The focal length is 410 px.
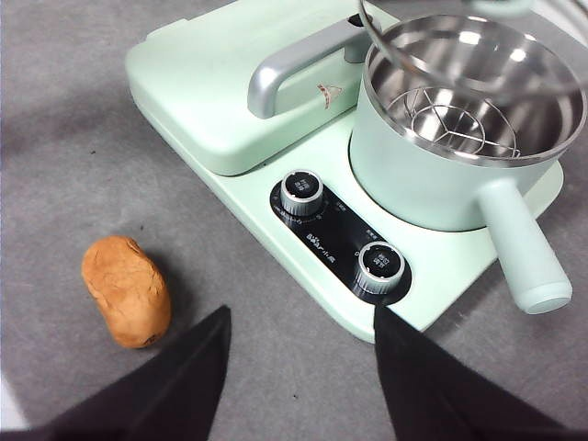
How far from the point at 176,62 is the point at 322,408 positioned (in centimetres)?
31.7

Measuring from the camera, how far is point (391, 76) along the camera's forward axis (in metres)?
0.345

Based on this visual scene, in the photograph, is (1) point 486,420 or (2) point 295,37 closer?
(1) point 486,420

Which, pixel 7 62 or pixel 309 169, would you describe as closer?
pixel 309 169

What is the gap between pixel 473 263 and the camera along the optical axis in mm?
316

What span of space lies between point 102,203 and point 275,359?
0.731 ft

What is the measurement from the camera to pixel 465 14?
332 mm

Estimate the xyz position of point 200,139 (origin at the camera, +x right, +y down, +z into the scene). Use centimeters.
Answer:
(-8.1, -6.5, 33.5)

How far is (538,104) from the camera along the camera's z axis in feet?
1.042

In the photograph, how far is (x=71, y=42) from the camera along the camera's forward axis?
1.734ft

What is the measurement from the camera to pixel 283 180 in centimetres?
32.7

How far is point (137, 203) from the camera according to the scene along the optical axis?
1.309 ft

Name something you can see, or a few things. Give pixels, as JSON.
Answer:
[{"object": "wire rack", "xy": [449, 124]}]

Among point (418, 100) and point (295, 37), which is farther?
point (295, 37)

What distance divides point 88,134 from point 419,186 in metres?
0.351

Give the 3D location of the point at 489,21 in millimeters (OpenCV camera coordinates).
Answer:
(149, -157, 331)

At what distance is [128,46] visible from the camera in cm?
52.9

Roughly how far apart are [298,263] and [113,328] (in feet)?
0.456
